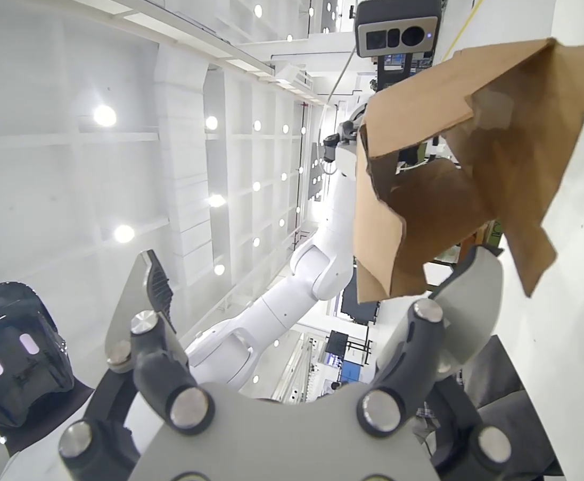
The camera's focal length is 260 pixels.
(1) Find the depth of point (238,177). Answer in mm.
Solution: Estimated at 5060 millimetres.
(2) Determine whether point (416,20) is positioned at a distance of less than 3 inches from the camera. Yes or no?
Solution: No.
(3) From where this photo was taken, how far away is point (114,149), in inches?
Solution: Approximately 136 inches.
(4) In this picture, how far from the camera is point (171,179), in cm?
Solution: Looks like 401 centimetres.
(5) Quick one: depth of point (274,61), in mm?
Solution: About 4531 millimetres.
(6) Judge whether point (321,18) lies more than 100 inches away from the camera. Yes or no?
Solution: Yes.
